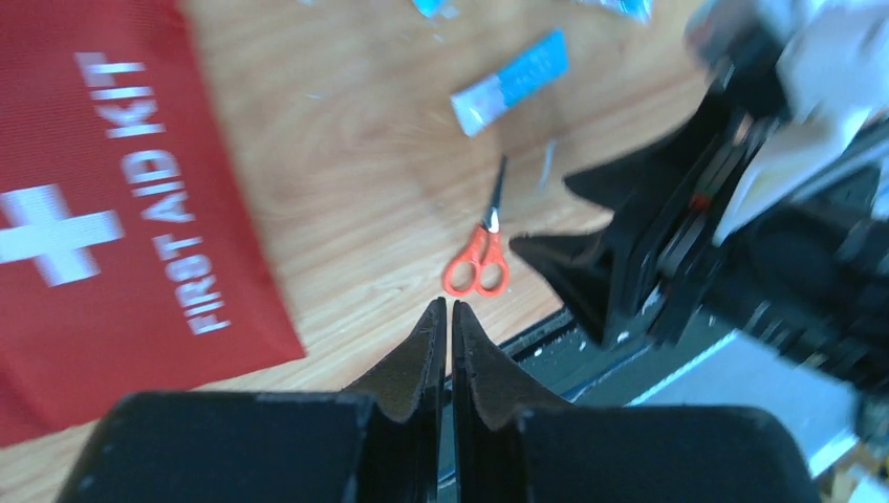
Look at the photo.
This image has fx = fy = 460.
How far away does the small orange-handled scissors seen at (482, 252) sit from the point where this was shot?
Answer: approx. 289 mm
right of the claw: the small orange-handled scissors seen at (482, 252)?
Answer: yes
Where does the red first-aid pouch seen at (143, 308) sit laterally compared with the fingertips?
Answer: 124 mm left
